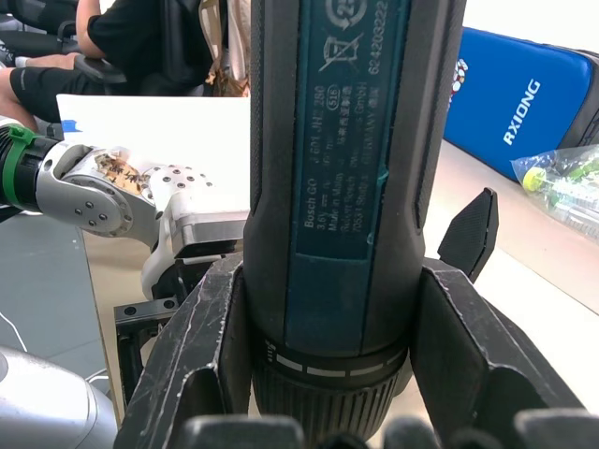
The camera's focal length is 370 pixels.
Need the farther of the spot at [40, 163] and the spot at [270, 144] from the camera. Reply in plain English.
The spot at [40, 163] is the more distant one.
From the camera, how far is the spot at [514, 306], in metres? Reply in plain English.
0.331m or so.
Is the spot at [466, 218] or is the spot at [334, 210] the farther one from the camera? Reply in plain English.
It would be the spot at [466, 218].
From the camera's viewpoint, is the spot at [304, 317] closer in than the spot at [14, 181]? Yes or no?
yes
How far are the spot at [334, 210] and the spot at [304, 317] from each other, in metres? Reply in plain English.
I'd say 0.022m.
What distance is there between the spot at [14, 181] and the spot at [270, 144], in metres? Reply in plain English.
It's about 0.268m.
